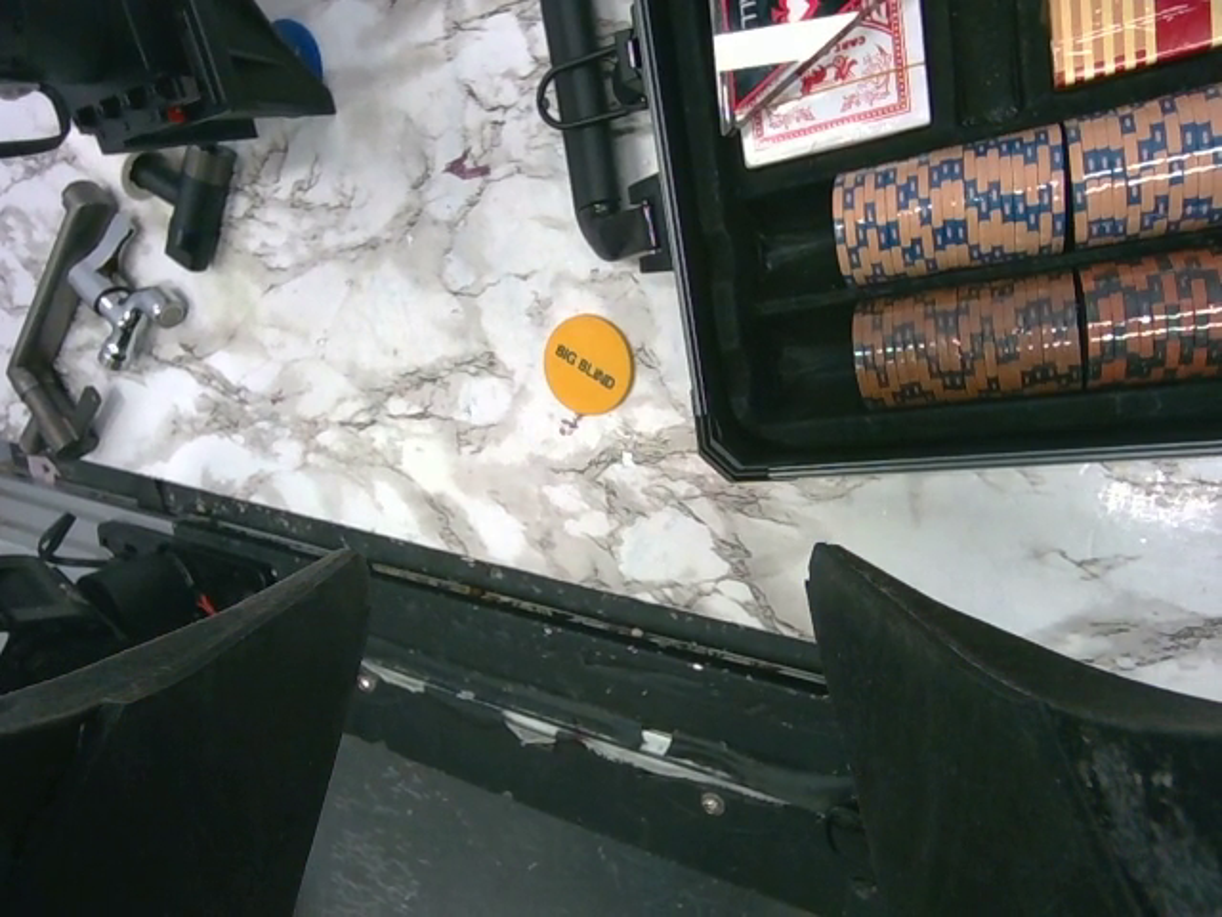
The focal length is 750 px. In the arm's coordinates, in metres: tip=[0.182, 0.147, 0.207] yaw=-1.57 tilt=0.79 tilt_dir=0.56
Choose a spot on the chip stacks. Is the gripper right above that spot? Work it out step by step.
Chip stacks: at (974, 201)
Where the gripper would land: (799, 430)
Offset right in the picture ≈ 0.056 m
Offset up in the picture ≈ 0.079 m
Picture right, in the arm's axes = (cos(yaw), sin(yaw)) = (cos(-1.57), sin(-1.57)) = (0.001, -1.000)
Picture up, in the arm's axes = (-sin(yaw), cos(yaw)) = (1.000, 0.001)
Move = offset right · picture right + offset up · picture up = 0.056 · (0.001, -1.000) + 0.079 · (1.000, 0.001) = (0.079, -0.056) m
New position = tip + move = (0.182, 0.147) + (0.079, -0.056) = (0.261, 0.091) m
Length of the move = √(0.079² + (-0.056)²) = 0.097 m
Lined up (within 0.02 m)? 0.097 ≥ 0.02, so no
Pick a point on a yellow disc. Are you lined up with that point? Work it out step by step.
Yellow disc: at (589, 363)
Where the gripper would land: (799, 430)
Offset right in the picture ≈ -0.110 m
Offset up in the picture ≈ 0.019 m
Picture right, in the arm's axes = (cos(yaw), sin(yaw)) = (cos(-1.57), sin(-1.57)) = (0.001, -1.000)
Picture up, in the arm's axes = (-sin(yaw), cos(yaw)) = (1.000, 0.001)
Move = offset right · picture right + offset up · picture up = -0.110 · (0.001, -1.000) + 0.019 · (1.000, 0.001) = (0.019, 0.110) m
New position = tip + move = (0.182, 0.147) + (0.019, 0.110) = (0.201, 0.257) m
Length of the move = √(0.019² + 0.110²) = 0.112 m
Lined up (within 0.02 m)? 0.112 ≥ 0.02, so no
